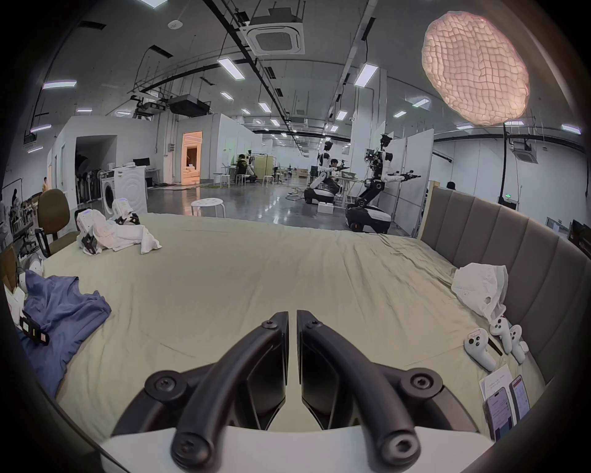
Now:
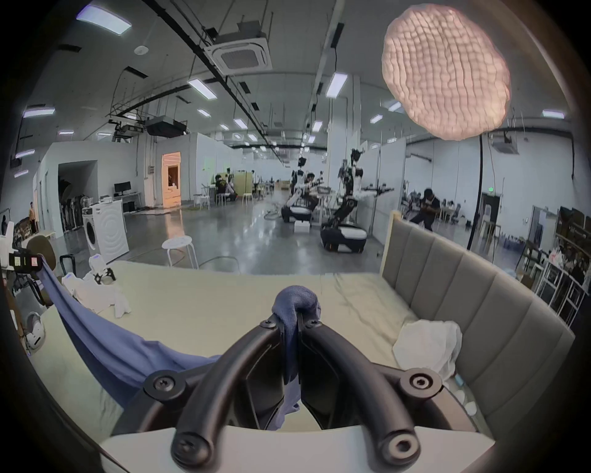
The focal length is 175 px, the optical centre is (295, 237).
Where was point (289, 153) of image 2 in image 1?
[309, 142]
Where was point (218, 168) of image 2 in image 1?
[239, 150]
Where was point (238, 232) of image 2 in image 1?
[260, 208]
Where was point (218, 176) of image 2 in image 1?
[241, 156]
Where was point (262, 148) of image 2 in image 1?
[283, 134]
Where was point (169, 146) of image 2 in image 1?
[190, 125]
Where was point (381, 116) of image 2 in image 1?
[404, 111]
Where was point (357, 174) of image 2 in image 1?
[387, 158]
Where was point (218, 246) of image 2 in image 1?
[241, 219]
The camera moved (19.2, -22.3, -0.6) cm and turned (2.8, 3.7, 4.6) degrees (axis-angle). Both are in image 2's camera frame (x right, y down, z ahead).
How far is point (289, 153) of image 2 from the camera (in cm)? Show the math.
In image 1: (309, 142)
Lens distortion: too large to triangulate
Estimated depth ~ 651.4 cm
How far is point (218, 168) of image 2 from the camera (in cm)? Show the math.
In image 1: (239, 150)
Lens distortion: too large to triangulate
Estimated depth ~ 638.8 cm
